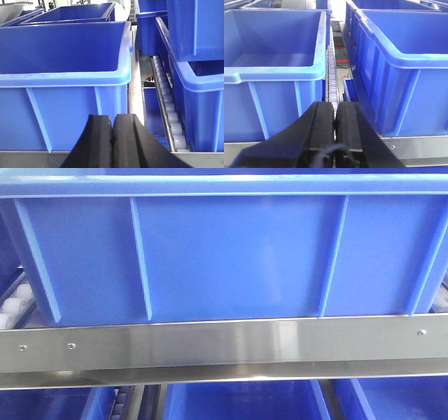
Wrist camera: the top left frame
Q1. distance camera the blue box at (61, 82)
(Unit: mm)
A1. ~249 millimeters

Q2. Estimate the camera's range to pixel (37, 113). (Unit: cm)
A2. ~28.5 centimeters

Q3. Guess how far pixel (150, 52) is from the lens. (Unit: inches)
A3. ~31.1 inches

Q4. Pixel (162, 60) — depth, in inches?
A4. ~27.7 inches

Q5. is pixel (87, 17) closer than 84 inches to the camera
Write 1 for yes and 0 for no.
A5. 1

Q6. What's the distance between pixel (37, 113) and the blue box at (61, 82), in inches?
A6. ~2.9 inches

